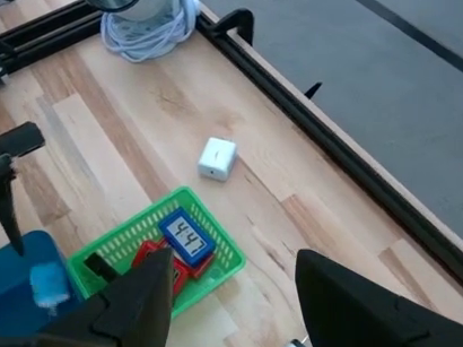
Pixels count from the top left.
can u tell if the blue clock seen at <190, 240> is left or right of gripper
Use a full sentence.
The side of the gripper that the blue clock seen at <190, 240> is on is the left.
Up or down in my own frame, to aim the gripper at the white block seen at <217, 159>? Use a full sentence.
For pointing at the white block seen at <217, 159>, the required vertical shift in the tool frame is down.
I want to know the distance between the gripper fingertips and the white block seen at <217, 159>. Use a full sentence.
The gap between the jaw tips and the white block seen at <217, 159> is about 14.1 in.
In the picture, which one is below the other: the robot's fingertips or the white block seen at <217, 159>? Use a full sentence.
In the picture, the robot's fingertips are below the white block seen at <217, 159>.
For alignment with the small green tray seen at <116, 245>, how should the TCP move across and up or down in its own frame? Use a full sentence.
The alignment correction needed for the small green tray seen at <116, 245> in the gripper's frame is 4.1 in to the left and 5.2 in down.
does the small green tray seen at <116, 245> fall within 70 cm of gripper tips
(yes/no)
Yes
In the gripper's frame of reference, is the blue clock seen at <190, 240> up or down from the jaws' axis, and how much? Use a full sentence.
The up/down offset of the blue clock seen at <190, 240> from the tool axis, in the gripper's frame, is 5.0 in down.
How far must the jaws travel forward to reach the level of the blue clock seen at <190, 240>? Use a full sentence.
The remaining forward travel before the fingers are even with the blue clock seen at <190, 240> is 10.7 in.
